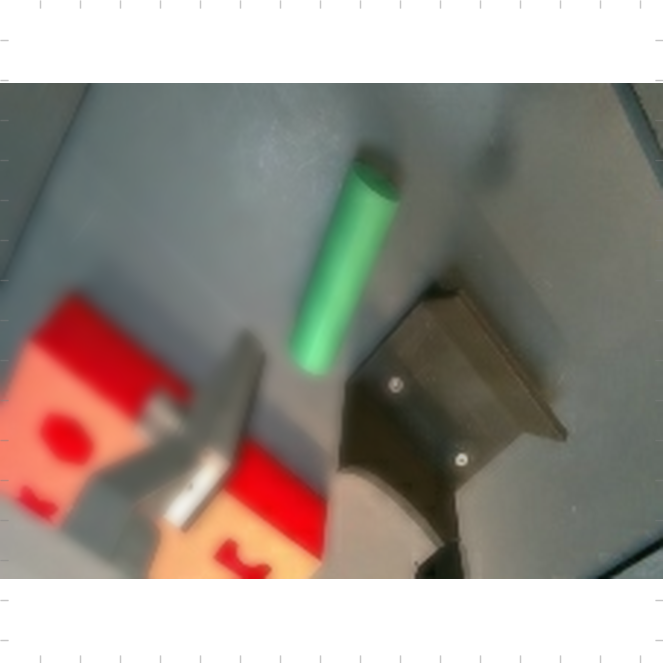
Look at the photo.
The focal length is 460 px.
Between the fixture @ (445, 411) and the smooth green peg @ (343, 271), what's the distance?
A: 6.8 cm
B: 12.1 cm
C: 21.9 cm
B
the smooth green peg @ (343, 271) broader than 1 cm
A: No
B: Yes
B
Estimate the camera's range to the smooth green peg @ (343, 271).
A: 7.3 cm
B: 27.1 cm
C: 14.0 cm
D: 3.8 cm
B
